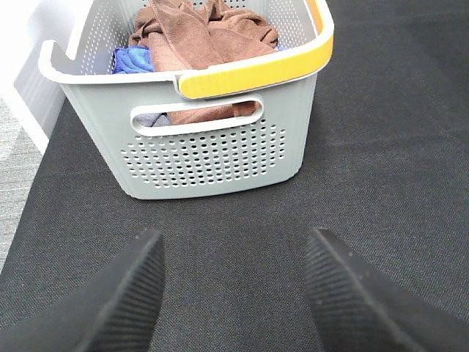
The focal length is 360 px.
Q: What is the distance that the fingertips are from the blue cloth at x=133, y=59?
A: Around 17.3 in, I'd say.
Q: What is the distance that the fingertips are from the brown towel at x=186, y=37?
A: Around 17.3 in, I'd say.
